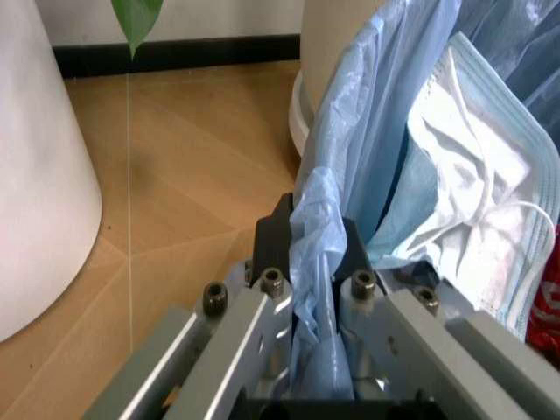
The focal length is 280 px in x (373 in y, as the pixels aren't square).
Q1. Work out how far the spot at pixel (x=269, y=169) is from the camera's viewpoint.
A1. 64.5 cm.

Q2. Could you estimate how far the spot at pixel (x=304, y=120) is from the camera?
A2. 58.3 cm.

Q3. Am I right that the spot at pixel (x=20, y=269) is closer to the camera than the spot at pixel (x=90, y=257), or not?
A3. Yep.

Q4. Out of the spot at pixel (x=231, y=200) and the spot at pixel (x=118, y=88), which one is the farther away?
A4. The spot at pixel (x=118, y=88).

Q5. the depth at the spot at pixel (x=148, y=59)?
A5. 74.1 cm.

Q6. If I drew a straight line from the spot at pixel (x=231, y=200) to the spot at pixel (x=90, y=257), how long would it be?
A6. 25.8 cm.

